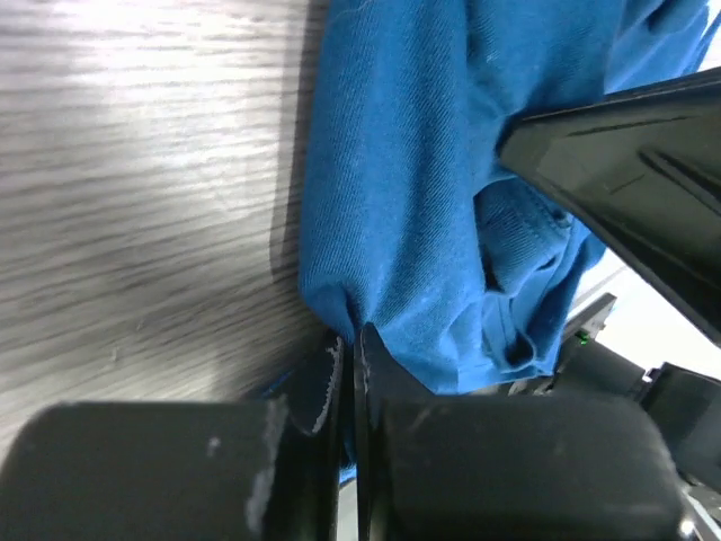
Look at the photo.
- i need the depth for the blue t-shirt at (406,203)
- Looks like 12.4cm.
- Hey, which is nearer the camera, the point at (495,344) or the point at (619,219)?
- The point at (619,219).
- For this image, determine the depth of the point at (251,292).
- It's about 11.8cm away.
